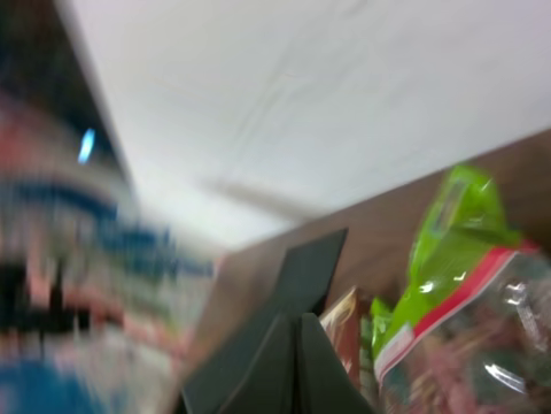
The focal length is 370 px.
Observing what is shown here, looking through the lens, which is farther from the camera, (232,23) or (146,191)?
(146,191)

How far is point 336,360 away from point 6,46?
3.669ft

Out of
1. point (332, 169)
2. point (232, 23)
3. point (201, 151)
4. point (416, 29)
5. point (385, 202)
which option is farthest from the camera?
point (201, 151)

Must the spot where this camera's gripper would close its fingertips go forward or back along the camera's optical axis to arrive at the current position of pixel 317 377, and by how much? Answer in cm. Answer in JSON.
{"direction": "back", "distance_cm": 3.3}

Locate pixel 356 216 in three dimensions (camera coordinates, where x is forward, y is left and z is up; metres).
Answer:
(0.420, -0.092, -0.011)

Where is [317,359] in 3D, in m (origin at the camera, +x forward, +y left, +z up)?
(0.068, -0.008, -0.028)

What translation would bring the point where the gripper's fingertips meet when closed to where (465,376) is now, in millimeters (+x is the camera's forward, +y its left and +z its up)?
(71, -83, -43)

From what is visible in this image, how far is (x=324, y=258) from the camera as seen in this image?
1.499 ft

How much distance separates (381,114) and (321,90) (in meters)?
0.053

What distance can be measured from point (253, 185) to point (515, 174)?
406 millimetres

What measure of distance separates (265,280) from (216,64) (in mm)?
436

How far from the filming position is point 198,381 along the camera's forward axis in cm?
47.6

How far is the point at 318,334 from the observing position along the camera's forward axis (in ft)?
0.259

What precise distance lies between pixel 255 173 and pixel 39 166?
2.354 feet

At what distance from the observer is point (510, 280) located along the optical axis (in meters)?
0.159

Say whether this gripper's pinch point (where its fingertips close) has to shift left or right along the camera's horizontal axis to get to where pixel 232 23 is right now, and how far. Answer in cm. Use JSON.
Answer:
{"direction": "left", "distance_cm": 3.6}

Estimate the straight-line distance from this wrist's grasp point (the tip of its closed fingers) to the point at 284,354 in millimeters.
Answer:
26

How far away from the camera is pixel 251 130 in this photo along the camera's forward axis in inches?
16.52

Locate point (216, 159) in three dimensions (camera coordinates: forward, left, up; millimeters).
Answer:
(552, 86, 70)

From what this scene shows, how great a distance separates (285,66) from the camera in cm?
29.8

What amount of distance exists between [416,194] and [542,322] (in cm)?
18.1

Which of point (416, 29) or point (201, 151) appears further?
point (201, 151)

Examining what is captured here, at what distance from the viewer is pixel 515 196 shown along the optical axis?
21.2 cm

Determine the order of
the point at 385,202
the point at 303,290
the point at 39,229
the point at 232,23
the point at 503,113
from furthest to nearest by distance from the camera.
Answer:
the point at 39,229, the point at 303,290, the point at 385,202, the point at 232,23, the point at 503,113

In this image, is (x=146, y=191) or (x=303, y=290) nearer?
(x=303, y=290)

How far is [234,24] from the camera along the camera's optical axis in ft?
0.929

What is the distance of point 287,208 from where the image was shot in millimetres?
601
